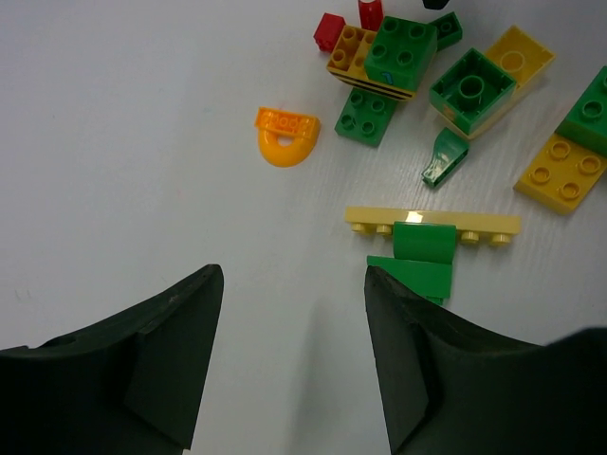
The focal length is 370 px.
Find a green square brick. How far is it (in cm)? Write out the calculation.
Pixel: (403, 47)
Edge pixels: (373, 42), (429, 61)
Size in pixels = √((429 - 373)² + (61 - 42)²) = 59 px
Actual size ≈ 3.5 cm
Depth = focal length · actual size / size in pixels = 370 · 3.5 / 59 = 21.9 cm
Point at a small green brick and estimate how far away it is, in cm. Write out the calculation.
Pixel: (367, 111)
Edge pixels: (355, 139), (375, 93)
Size in pixels = √((375 - 355)² + (139 - 93)²) = 50 px
Actual size ≈ 3.3 cm
Depth = focal length · actual size / size in pixels = 370 · 3.3 / 50 = 24.4 cm
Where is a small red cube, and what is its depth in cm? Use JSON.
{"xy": [332, 24], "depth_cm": 26.1}
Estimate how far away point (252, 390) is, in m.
0.265
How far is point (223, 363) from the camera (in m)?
0.275
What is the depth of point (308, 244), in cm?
26.3
